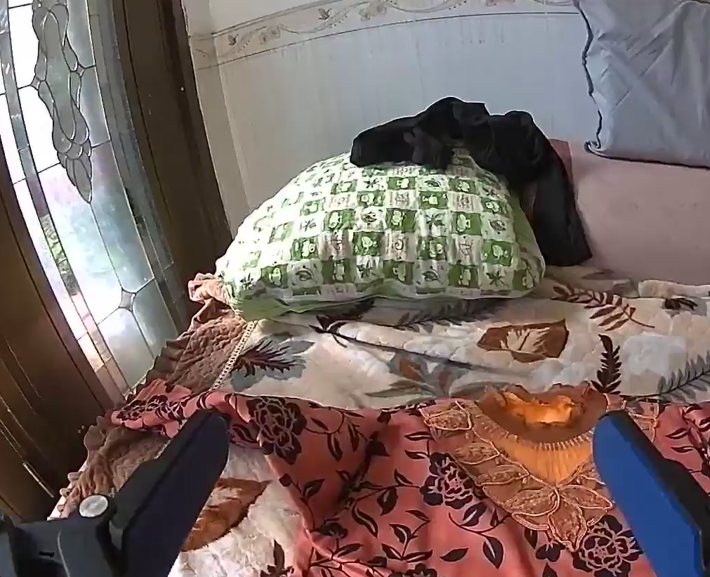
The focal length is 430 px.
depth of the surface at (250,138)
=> approximately 1195 millimetres
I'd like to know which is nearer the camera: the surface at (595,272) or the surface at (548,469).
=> the surface at (548,469)
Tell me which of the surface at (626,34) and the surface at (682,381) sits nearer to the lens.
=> the surface at (682,381)
